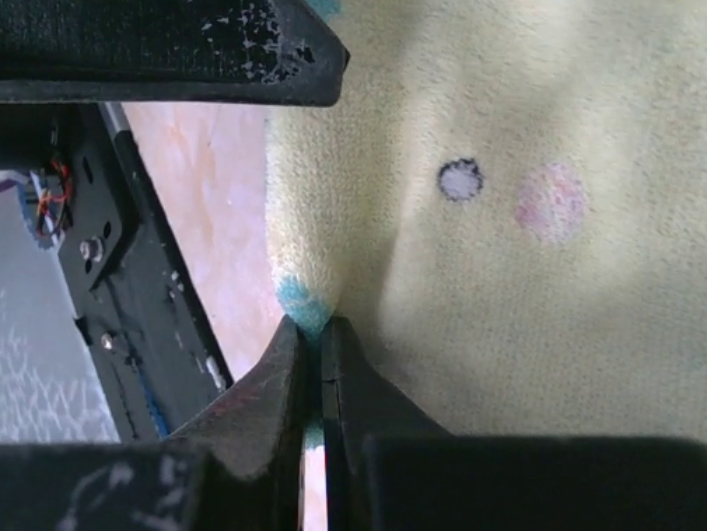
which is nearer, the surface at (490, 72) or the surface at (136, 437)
the surface at (490, 72)
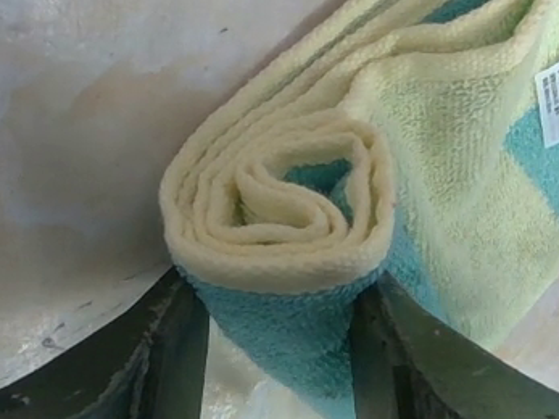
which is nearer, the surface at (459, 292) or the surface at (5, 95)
the surface at (5, 95)
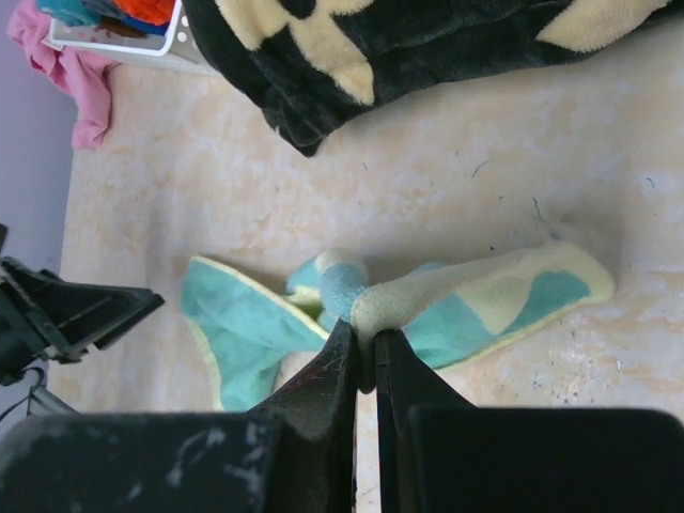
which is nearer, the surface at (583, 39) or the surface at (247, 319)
the surface at (583, 39)
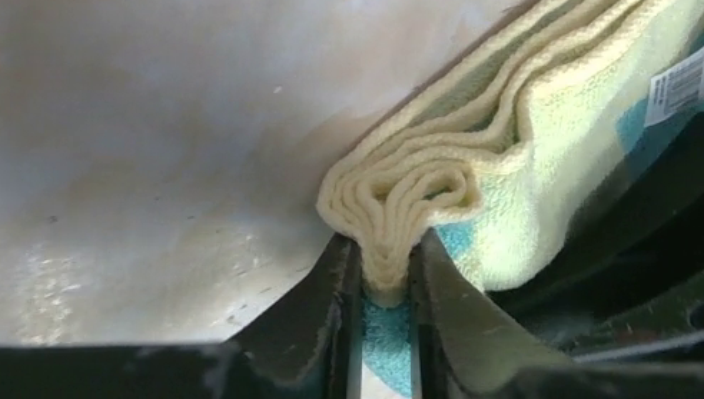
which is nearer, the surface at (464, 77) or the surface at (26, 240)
the surface at (26, 240)
